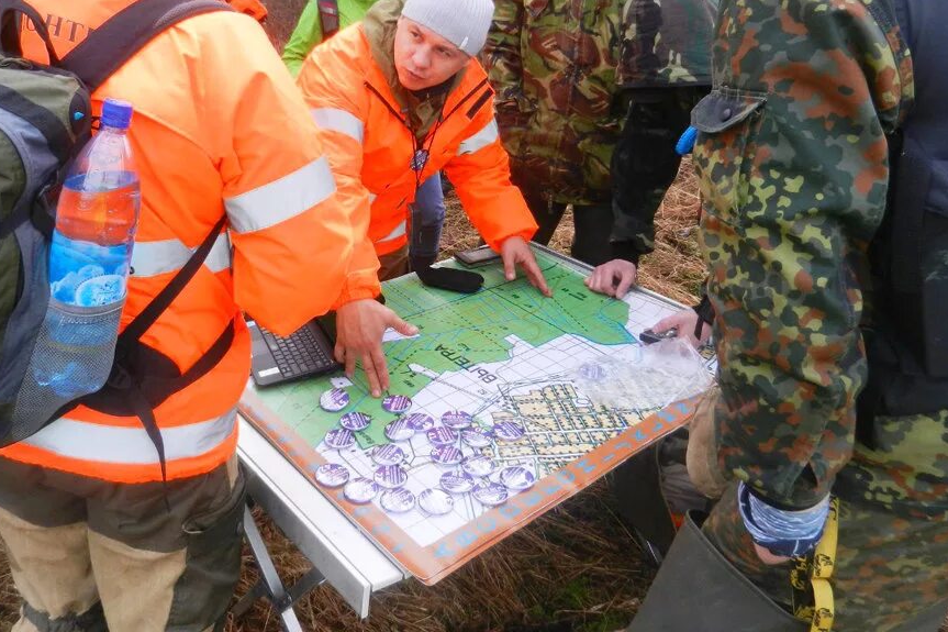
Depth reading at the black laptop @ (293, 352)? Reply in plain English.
The depth is 1.37 m.
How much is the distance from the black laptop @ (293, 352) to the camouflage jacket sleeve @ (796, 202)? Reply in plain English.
The distance is about 0.82 m.
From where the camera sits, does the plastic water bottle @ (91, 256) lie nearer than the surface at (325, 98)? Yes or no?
Yes.
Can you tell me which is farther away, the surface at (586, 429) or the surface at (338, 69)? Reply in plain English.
It would be the surface at (338, 69).
